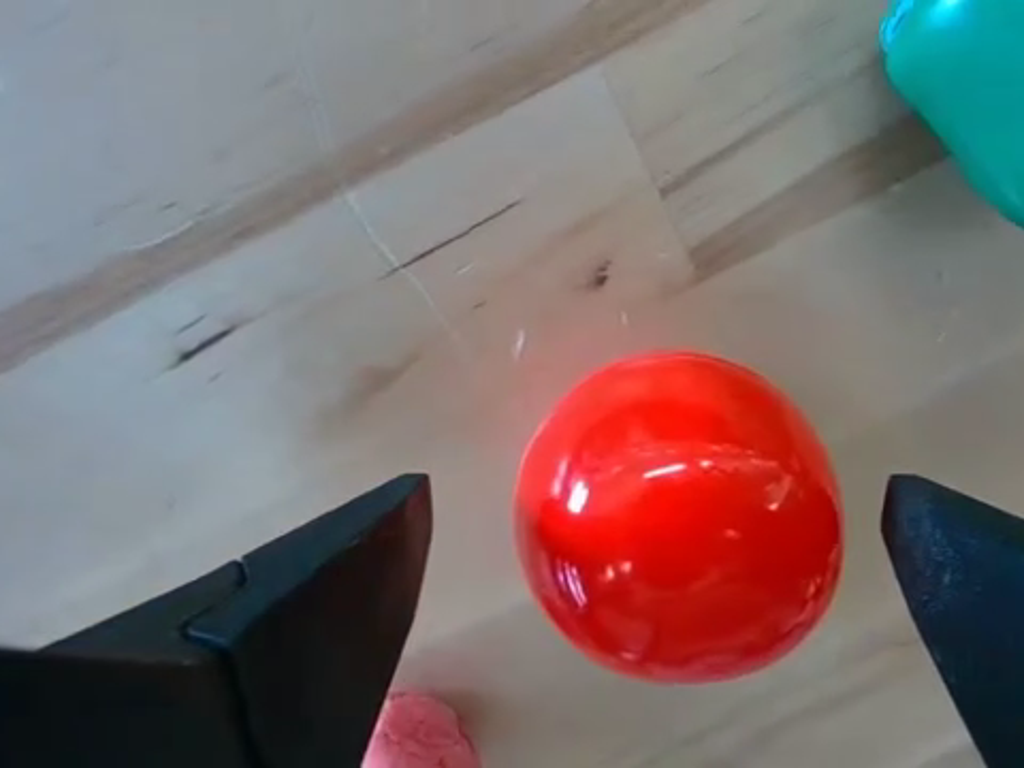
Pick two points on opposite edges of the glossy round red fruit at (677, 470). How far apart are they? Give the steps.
True size ≈ 5.4 cm
Edge pixels: (677, 353), (677, 681)
Apparent size = 681 − 353 = 328 px
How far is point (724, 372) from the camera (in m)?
0.119
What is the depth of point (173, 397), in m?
0.126
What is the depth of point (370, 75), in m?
0.116
